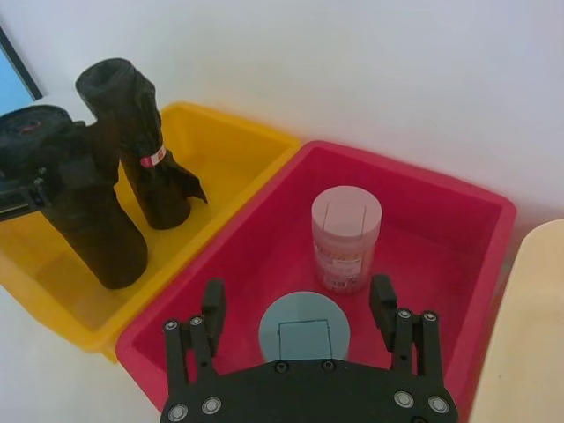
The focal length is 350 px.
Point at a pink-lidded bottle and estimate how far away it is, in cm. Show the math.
Pixel: (345, 211)
Edges: (314, 239), (375, 239)
Size in the image = 375 - 314 = 61 px
Physical size ≈ 4.3 cm
Distance = focal length × physical size / size in the image = 350 × 4.3 / 61 = 24.7 cm
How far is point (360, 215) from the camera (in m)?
0.240
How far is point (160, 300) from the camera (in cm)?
22.4
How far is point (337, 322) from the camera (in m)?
0.185
